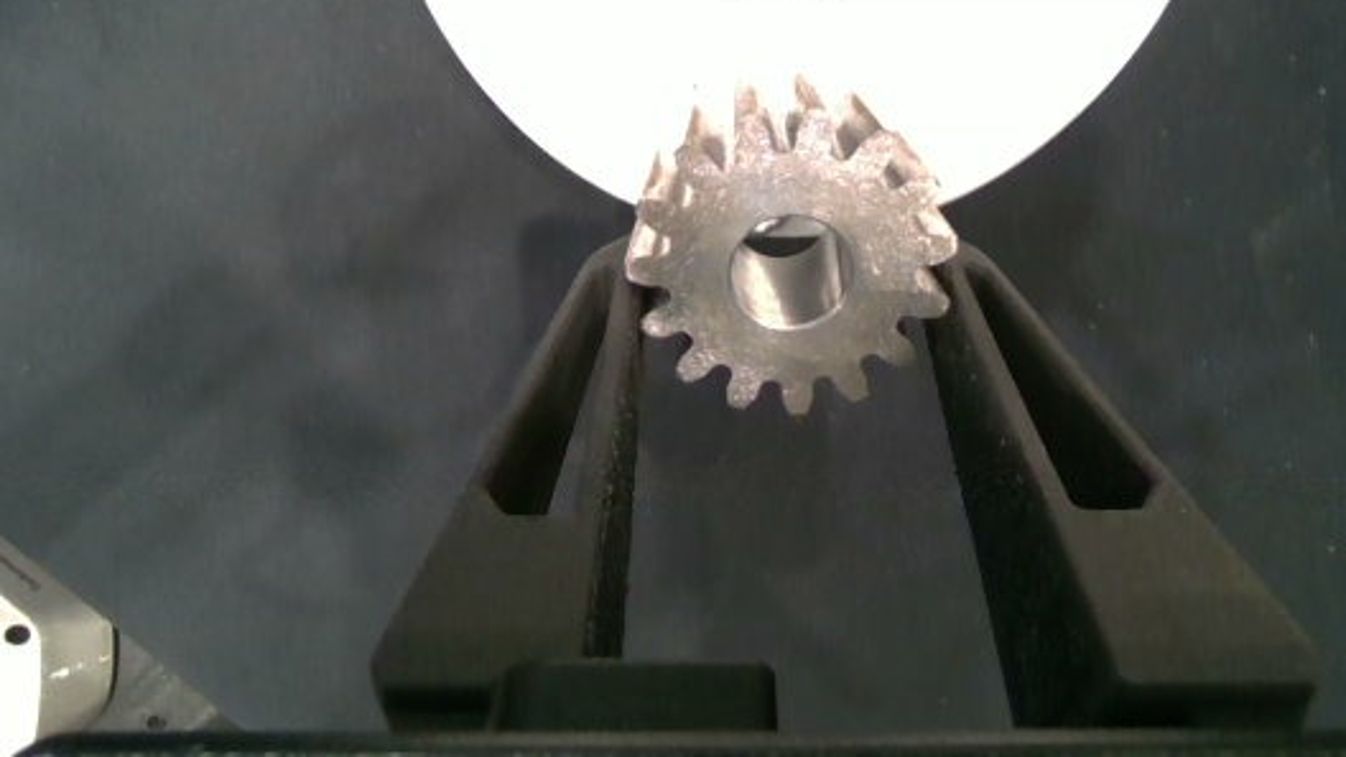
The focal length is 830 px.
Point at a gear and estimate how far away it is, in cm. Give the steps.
Pixel: (758, 220)
Opposite edges: (661, 153), (913, 352)
Size in the image = √((913 − 661)² + (352 − 153)²) = 321 px
Actual size ≈ 4.1 cm
Depth = focal length × actual size ÷ size in the image = 830 × 4.1 ÷ 321 = 10.6 cm
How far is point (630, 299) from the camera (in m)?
0.105
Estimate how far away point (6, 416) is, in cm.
20.4
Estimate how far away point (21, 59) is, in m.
0.167
